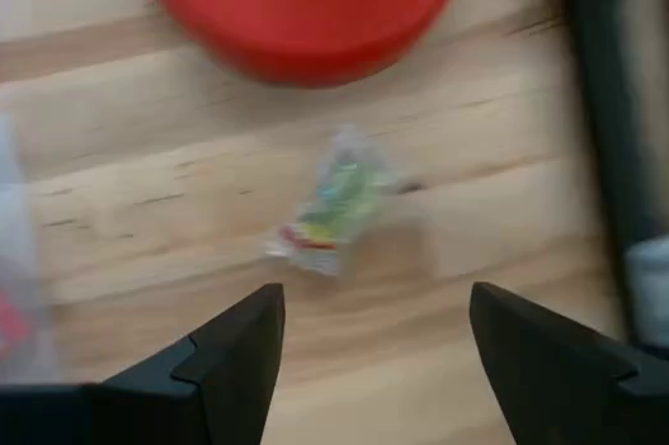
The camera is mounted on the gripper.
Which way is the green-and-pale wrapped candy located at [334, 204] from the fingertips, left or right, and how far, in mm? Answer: Left by 14mm.
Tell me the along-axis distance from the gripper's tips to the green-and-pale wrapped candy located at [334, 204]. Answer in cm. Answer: About 9.2cm.
